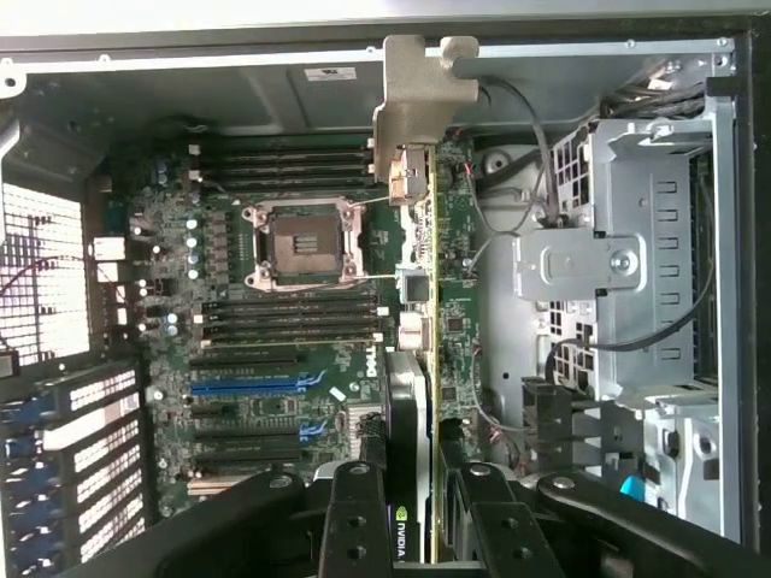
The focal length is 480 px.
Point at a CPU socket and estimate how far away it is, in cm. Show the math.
Pixel: (306, 240)
Opposite edges: (253, 246), (357, 242)
Apparent span = sqrt((357 - 253)^2 + (246 - 242)^2) = 104 px
Physical span: about 8.5 cm
Distance from the camera = focal length * physical span / apparent span = 480 * 8.5 / 104 = 39.2 cm
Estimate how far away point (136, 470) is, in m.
0.379
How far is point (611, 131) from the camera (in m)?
0.319
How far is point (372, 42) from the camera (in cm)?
24.7
